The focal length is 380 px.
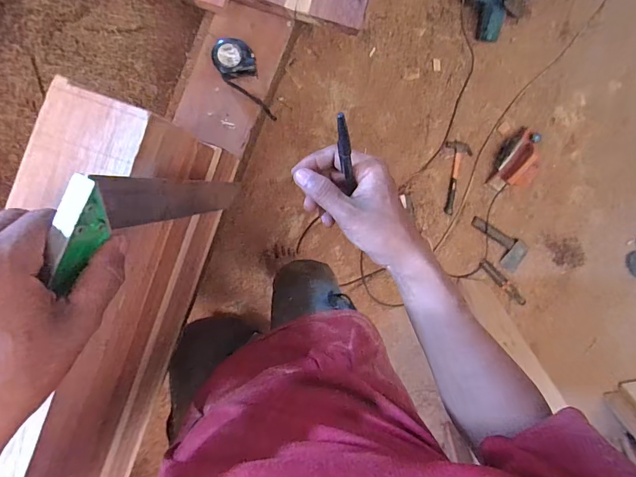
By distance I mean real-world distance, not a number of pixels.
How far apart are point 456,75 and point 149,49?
104.8 centimetres

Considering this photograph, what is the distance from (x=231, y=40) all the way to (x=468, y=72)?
1.096 metres

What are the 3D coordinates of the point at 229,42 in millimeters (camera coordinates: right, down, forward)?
(-143, -323, 611)

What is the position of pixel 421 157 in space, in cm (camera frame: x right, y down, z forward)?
(39.2, -30.8, 138.9)

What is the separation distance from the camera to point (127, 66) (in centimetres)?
97.7

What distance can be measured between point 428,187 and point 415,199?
0.090m

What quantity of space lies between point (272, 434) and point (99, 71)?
1.010 metres

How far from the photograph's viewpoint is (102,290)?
0.779 ft

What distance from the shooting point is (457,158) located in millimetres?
1400

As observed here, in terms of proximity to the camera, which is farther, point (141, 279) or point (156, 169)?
point (141, 279)

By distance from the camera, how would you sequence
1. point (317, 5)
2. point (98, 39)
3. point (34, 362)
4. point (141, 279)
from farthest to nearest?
point (98, 39) > point (317, 5) > point (141, 279) > point (34, 362)

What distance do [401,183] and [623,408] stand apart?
1241mm

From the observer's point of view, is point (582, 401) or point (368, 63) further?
point (582, 401)

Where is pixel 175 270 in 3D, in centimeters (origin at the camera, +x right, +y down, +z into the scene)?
(-18.4, 4.0, 51.3)

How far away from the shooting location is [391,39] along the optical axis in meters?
1.353

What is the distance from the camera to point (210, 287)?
1.321 meters

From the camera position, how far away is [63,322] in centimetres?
21.6

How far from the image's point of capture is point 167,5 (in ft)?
3.327

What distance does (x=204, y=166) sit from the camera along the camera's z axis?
47.2cm

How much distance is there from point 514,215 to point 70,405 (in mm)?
1502

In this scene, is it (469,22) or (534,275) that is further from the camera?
(534,275)

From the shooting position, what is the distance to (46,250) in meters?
0.219

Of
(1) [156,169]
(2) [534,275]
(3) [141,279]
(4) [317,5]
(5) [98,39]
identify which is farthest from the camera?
(2) [534,275]
